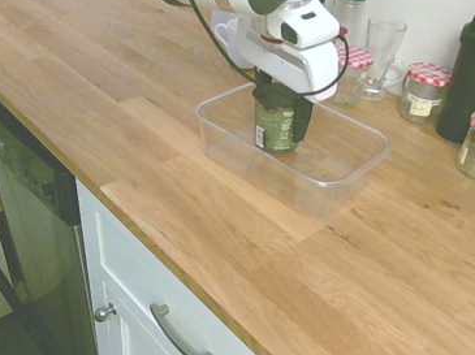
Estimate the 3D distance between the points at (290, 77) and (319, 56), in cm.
6.9
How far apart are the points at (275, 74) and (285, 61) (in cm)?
4.0
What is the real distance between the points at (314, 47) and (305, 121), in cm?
13.7
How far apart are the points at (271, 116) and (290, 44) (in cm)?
19.5
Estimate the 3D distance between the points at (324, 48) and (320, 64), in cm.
2.1
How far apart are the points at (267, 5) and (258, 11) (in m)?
0.01
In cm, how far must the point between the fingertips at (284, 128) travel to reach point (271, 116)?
3.6
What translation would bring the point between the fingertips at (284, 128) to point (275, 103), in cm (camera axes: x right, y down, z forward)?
-1.4, -4.1, 1.0
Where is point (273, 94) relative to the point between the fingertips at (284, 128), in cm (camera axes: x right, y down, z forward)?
-1.7, -5.4, -0.2
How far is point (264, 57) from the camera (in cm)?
74.9
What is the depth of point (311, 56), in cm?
64.7
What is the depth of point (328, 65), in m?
0.66
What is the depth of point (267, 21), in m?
0.67
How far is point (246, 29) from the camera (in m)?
0.76
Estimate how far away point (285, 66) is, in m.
0.71
